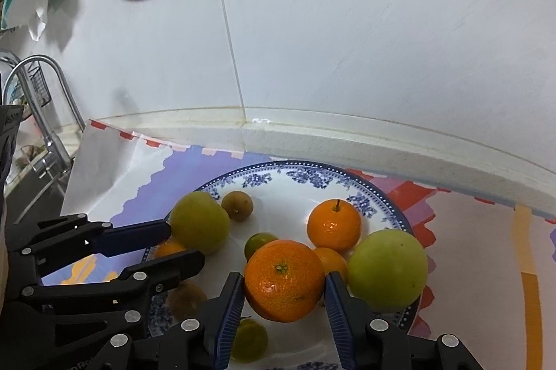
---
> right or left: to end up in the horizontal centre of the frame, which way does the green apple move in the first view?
left
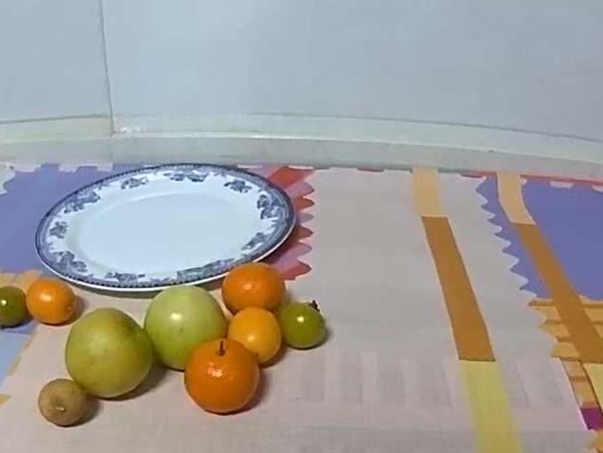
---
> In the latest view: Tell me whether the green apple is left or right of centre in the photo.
left
